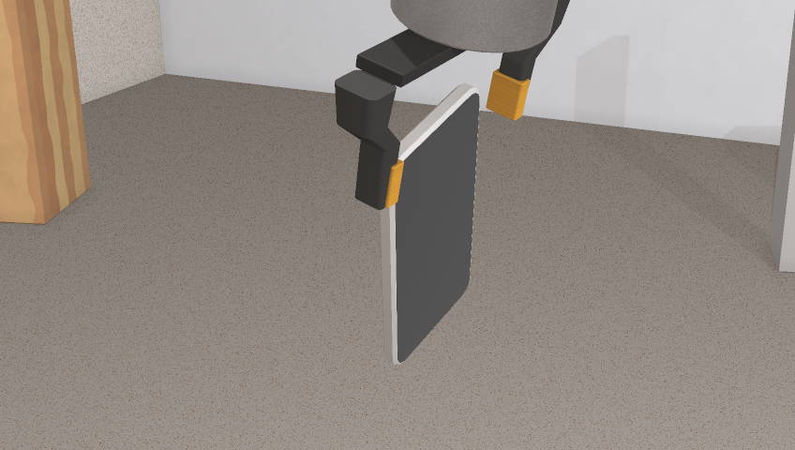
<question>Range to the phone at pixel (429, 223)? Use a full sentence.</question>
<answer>The distance from the camera to the phone at pixel (429, 223) comes out to 1.7 ft.</answer>
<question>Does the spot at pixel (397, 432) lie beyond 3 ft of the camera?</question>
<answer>yes</answer>
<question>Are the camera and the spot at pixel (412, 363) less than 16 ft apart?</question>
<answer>yes</answer>
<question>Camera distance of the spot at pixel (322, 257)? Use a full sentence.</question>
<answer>Seen from the camera, the spot at pixel (322, 257) lies at a depth of 8.1 ft.</answer>
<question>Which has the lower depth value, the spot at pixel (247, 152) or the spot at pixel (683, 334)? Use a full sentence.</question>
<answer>Looking at the spot at pixel (247, 152) and the spot at pixel (683, 334), the camera sits closer to the spot at pixel (683, 334).</answer>
